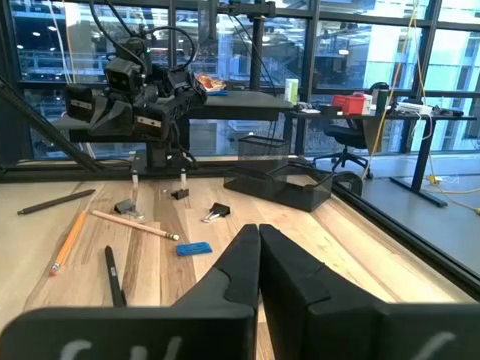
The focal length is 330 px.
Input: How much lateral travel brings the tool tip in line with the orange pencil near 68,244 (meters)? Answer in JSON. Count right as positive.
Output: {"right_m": -0.242}
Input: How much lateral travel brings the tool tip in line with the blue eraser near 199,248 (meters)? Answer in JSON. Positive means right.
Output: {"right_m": -0.057}
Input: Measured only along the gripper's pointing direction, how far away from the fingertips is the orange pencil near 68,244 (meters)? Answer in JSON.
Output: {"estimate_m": 0.300}
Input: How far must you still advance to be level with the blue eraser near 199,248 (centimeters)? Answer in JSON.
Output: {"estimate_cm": 30.0}
